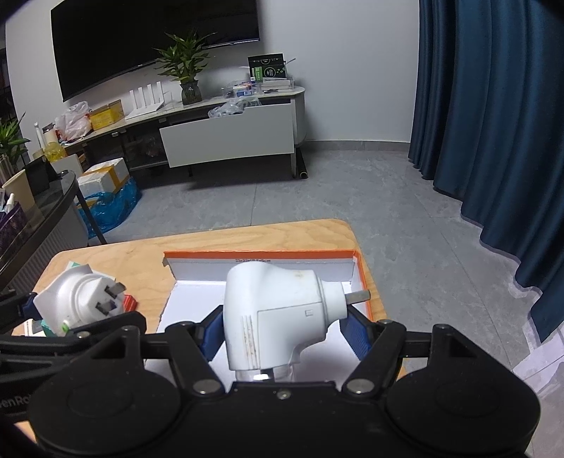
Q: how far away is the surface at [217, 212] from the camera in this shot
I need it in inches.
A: 44.3
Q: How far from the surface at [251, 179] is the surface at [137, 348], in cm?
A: 133.0
